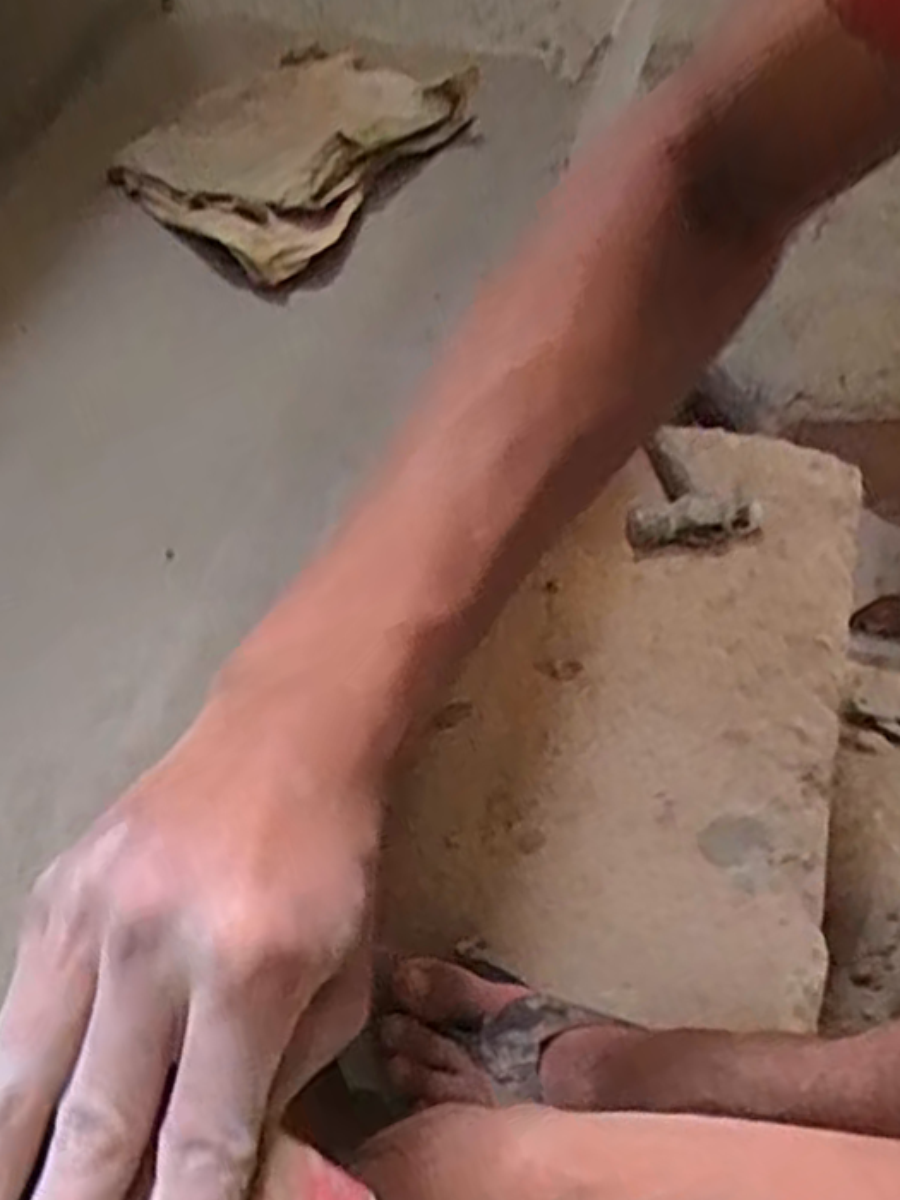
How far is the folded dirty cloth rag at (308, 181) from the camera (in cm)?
64.3
